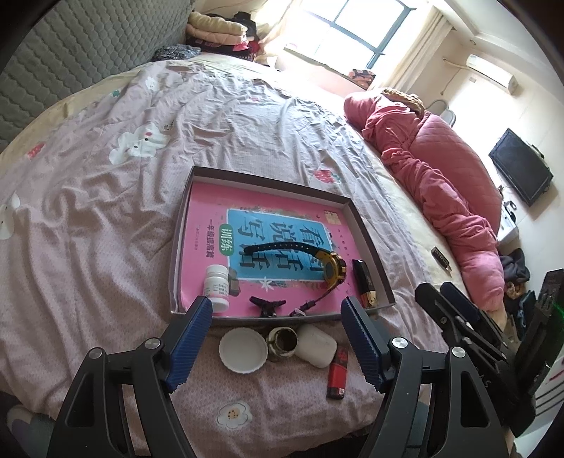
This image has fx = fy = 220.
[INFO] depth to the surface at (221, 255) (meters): 0.265
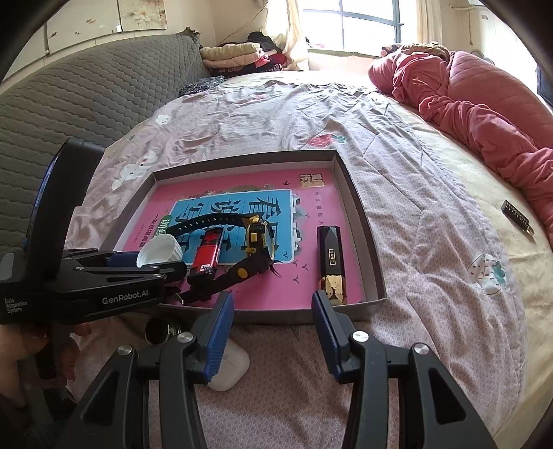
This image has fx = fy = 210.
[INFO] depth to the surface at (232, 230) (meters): 0.234
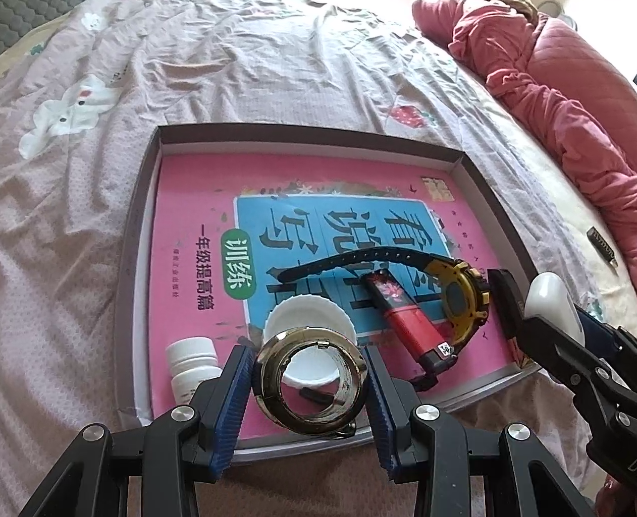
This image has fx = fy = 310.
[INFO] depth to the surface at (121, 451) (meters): 0.059
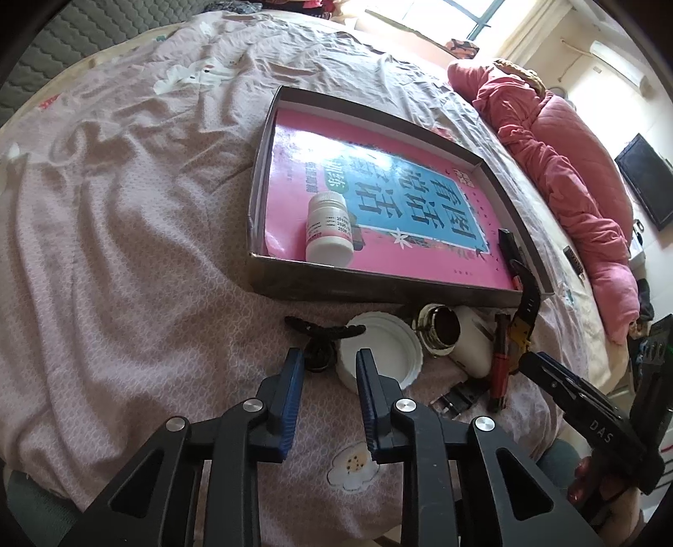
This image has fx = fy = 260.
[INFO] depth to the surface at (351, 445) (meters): 0.122
